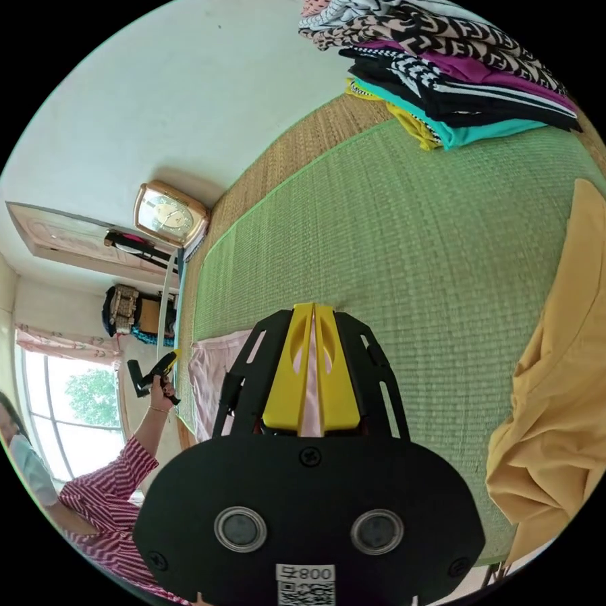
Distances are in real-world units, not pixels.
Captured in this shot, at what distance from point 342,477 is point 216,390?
550mm

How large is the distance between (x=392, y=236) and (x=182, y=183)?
34.46 inches

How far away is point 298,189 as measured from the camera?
0.38 meters

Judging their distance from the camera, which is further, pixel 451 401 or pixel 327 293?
pixel 327 293

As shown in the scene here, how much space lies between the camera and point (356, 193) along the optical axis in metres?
0.28

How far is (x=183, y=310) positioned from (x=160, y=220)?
0.49m

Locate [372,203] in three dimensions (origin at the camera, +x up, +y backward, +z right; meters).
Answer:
(0.154, -0.256, 0.105)

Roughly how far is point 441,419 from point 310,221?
0.37m

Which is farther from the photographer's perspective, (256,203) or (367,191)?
(256,203)

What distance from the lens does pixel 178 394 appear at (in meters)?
0.79

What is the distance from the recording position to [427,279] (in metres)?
0.19

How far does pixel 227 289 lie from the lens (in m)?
0.53

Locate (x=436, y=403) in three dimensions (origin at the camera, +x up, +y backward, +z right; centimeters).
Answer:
(-10.7, -15.4, 14.4)

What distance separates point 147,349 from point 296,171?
3190 millimetres

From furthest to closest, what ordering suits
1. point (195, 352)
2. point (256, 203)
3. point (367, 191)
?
point (195, 352) > point (256, 203) > point (367, 191)

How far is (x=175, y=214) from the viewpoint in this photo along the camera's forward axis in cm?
75.9

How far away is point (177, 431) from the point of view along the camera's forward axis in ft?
7.36

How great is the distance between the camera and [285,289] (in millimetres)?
354

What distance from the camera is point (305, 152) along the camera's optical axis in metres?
0.39

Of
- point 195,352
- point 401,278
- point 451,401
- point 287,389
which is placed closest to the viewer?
point 287,389

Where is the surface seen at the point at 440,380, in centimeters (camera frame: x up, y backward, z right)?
(-8.2, -15.8, 14.6)

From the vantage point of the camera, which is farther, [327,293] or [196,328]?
[196,328]

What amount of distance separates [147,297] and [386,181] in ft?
9.06
